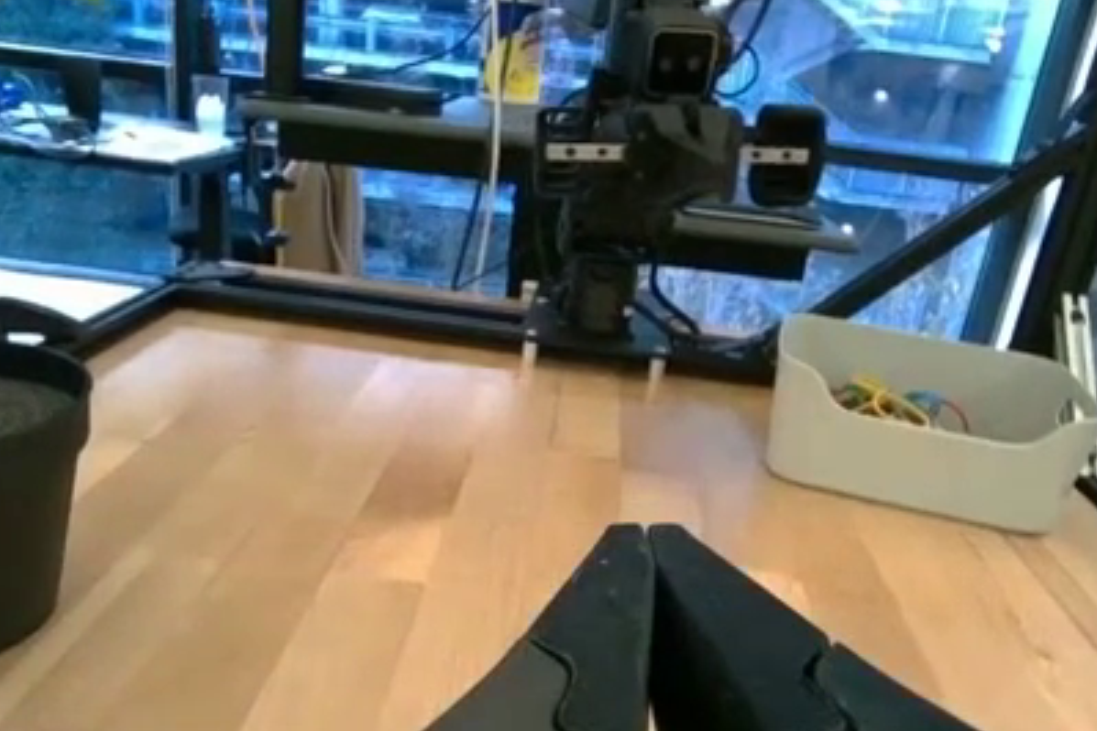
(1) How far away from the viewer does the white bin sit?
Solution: The white bin sits about 0.534 m away.
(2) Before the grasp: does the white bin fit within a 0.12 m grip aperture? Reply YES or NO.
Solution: NO.
